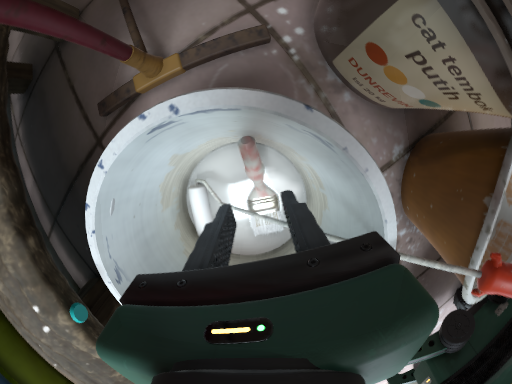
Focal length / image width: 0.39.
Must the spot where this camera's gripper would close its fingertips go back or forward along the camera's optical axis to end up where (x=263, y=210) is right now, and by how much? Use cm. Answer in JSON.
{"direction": "forward", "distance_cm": 15.6}

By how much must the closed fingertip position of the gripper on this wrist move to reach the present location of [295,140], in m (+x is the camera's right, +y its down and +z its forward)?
(0.034, -0.063, -0.012)

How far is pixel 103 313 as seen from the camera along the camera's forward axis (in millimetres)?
216

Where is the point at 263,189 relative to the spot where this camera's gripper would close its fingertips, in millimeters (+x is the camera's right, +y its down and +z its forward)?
(11, -20, 150)

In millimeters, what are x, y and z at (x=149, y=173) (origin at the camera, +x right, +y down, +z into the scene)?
(-119, -21, 200)

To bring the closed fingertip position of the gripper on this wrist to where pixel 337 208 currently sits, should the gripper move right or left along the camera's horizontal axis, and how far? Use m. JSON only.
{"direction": "right", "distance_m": 0.096}

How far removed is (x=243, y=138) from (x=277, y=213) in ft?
0.54

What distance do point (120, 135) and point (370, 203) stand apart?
20.0cm

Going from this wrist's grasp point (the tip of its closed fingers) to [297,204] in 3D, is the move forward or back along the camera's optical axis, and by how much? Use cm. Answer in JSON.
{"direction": "back", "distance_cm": 4.4}

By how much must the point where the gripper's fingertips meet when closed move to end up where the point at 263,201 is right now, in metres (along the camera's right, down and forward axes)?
(0.011, 0.000, 0.153)

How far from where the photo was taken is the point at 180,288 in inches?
2.58

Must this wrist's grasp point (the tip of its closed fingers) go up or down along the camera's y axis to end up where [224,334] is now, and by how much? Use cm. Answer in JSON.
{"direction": "down", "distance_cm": 2.1}

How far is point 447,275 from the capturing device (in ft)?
1.42

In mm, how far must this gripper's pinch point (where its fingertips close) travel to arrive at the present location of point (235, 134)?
102

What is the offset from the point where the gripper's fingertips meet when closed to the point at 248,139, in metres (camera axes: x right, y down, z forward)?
(-0.010, -0.076, 0.035)

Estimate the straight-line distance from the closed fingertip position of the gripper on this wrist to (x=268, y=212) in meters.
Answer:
0.16

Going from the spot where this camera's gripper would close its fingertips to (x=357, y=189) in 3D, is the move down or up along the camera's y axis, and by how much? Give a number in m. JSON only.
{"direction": "up", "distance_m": 0.018}

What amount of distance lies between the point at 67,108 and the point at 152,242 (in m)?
0.44

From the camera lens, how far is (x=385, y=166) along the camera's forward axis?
33.7 centimetres

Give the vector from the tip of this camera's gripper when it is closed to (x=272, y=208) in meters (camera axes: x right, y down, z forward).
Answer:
(0.027, 0.012, 0.155)
